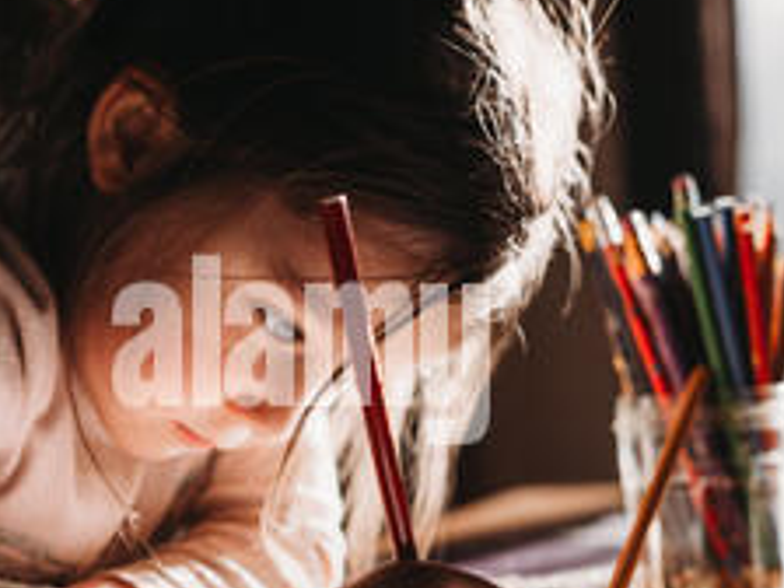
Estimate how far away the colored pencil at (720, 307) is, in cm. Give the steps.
Edge pixels: (700, 207), (745, 387)
Actual size parallel to the image plane ~ 7.6 cm
Size in the image = sqrt((745 - 700)**2 + (387 - 207)**2) = 186 px
Focal length ~ 1130 px
Depth = focal length * actual size / size in the image = 1130 * 7.6 / 186 = 46.2 cm
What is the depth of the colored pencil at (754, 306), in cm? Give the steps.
Edge pixels: (743, 205), (763, 385)
Actual size parallel to the image plane ~ 7.5 cm
Size in the image = sqrt((763 - 743)**2 + (385 - 205)**2) = 181 px
Depth = focal length * actual size / size in the image = 1130 * 7.5 / 181 = 46.8 cm
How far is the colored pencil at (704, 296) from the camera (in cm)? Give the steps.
Edge pixels: (684, 174), (723, 391)
Actual size parallel to the image plane ~ 9.0 cm
Size in the image = sqrt((723 - 684)**2 + (391 - 174)**2) = 220 px
Depth = focal length * actual size / size in the image = 1130 * 9.0 / 220 = 46.2 cm
